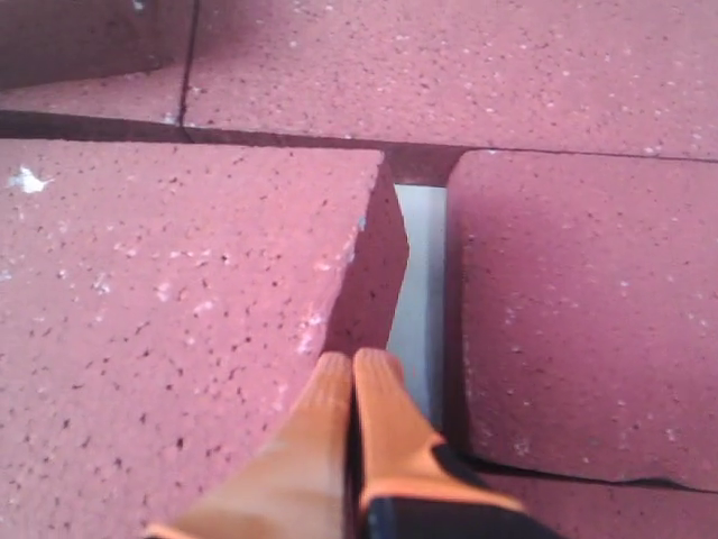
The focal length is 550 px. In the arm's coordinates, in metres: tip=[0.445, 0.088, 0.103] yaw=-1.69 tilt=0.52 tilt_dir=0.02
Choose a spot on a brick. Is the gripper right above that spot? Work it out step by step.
Brick: pixel (581, 268)
Where the gripper would land: (368, 370)
Offset right in the image: about 0.078 m
Offset up in the image: about 0.038 m
Image right, in the arm's axes = (cos(yaw), sin(yaw)) = (cos(-1.69), sin(-1.69)) = (-0.119, -0.993)
Image up, in the arm's axes = (-sin(yaw), cos(yaw)) = (0.993, -0.119)
Move = offset right * image right + offset up * image up = 0.078 * (-0.119, -0.993) + 0.038 * (0.993, -0.119) = (0.028, -0.082) m
New position = tip + move = (0.445, 0.088) + (0.028, -0.082) = (0.473, 0.006) m
Distance to move = sqrt(0.028^2 + (-0.082)^2) = 0.087 m
Lined up (within 0.02 m)? 0.087 >= 0.02, so no
